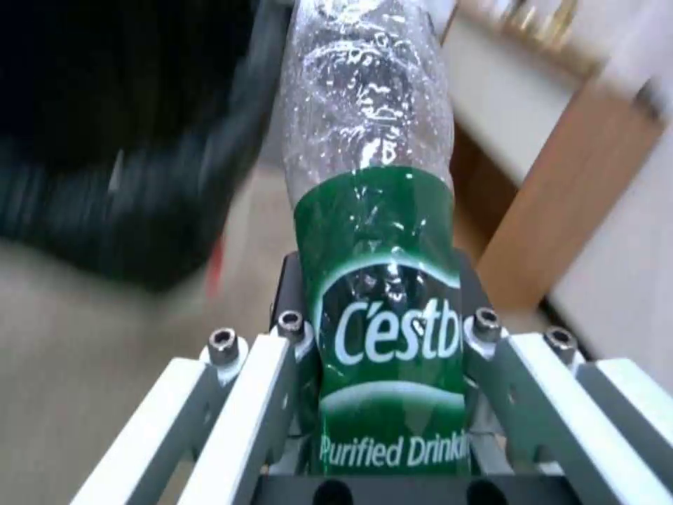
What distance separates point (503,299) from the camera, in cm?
84.8 cm.
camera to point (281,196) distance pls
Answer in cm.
89.2 cm.
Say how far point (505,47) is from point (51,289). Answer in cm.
90.4 cm.
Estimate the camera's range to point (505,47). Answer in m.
0.716 m.
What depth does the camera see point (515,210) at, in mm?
695 mm.
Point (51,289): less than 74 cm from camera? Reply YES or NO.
YES.
